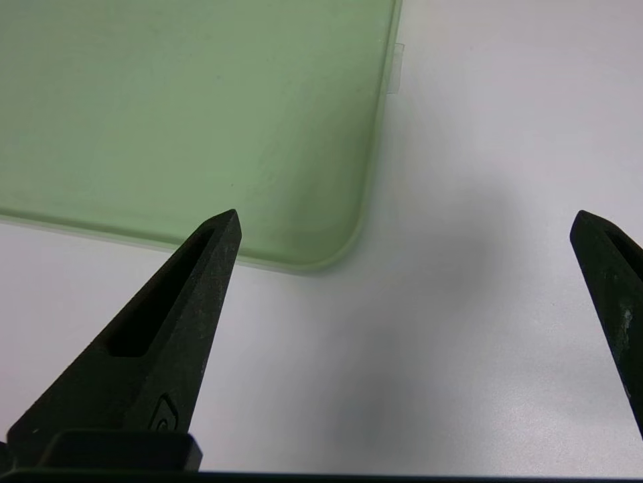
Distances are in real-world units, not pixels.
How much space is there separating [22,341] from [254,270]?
0.569 ft

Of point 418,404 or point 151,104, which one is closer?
point 418,404

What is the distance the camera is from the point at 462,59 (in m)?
0.240

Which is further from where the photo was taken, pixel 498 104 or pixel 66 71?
pixel 66 71

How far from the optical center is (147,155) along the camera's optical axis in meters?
0.295

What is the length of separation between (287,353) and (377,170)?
11.6cm

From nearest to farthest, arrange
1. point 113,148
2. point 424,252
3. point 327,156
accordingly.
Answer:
point 424,252 < point 327,156 < point 113,148

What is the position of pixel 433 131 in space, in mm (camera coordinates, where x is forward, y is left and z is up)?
(239, -63, 62)

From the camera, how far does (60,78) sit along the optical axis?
1.073 ft

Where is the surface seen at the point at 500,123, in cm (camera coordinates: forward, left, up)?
(22.8, -9.8, 6.4)

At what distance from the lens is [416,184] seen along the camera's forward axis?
0.239 m

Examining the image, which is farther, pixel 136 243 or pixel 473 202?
pixel 136 243

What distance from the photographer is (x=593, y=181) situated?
0.687ft

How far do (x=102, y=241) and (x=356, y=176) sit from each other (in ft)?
0.574

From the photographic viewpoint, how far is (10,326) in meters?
0.314

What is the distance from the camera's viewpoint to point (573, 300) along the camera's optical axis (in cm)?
20.5

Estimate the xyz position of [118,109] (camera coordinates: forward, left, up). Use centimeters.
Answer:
(30.8, 13.5, 8.9)

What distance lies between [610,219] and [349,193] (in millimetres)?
138

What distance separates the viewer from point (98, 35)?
1.055 ft

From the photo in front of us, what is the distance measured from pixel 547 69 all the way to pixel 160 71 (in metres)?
0.242

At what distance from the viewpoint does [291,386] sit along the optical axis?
0.808 feet

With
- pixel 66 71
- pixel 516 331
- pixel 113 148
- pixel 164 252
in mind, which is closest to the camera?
pixel 516 331

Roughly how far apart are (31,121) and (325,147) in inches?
8.77
